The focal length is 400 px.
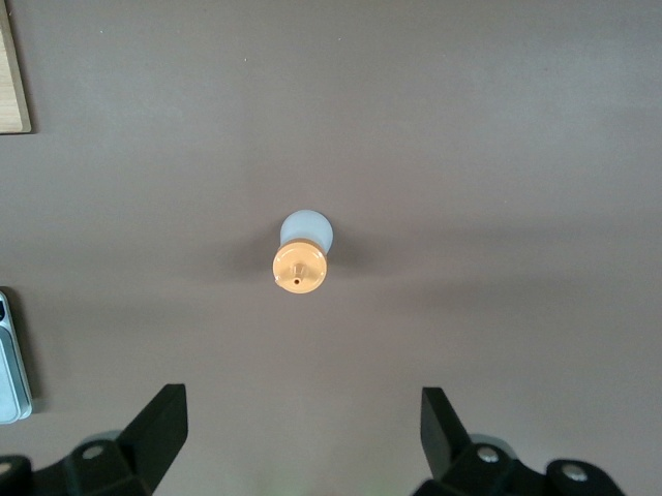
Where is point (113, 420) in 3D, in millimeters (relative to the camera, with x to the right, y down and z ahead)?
(-339, 263, 611)

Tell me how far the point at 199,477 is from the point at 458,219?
1.875 ft

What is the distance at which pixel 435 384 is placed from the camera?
23.90 inches

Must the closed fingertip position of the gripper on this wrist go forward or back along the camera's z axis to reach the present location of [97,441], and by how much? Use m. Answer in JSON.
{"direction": "back", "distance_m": 0.051}

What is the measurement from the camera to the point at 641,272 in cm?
56.9

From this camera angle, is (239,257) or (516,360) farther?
(516,360)

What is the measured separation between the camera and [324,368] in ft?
1.955

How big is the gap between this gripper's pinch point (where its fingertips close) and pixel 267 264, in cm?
40.2

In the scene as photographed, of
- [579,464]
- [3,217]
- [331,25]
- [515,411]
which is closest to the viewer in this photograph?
[579,464]

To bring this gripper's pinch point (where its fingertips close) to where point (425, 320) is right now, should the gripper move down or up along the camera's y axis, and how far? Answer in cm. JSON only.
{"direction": "down", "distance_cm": 4.4}

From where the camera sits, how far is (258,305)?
1.870ft

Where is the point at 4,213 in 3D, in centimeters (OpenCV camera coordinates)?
(-44.1, -4.9, 53.2)

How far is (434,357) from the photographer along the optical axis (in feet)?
1.953

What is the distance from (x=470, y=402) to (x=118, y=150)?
2.033ft

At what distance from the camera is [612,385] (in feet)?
2.014

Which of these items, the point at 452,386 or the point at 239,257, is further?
the point at 452,386

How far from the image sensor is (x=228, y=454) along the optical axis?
63.0 cm

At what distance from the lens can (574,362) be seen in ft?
1.976

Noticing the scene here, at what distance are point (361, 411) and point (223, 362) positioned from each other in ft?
0.732

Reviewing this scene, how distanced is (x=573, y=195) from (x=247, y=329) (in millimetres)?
490

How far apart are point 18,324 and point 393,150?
1.920 feet

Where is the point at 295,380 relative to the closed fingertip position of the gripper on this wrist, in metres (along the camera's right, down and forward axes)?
(-0.046, 0.137, 0.437)

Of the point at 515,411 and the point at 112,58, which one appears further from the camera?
the point at 515,411

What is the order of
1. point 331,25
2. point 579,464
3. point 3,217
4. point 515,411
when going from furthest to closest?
point 515,411
point 3,217
point 331,25
point 579,464

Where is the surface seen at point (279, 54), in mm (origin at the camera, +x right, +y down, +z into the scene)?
(-66, -242, 491)

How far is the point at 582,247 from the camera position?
55.9 centimetres

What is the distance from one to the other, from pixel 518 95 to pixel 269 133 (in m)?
0.323
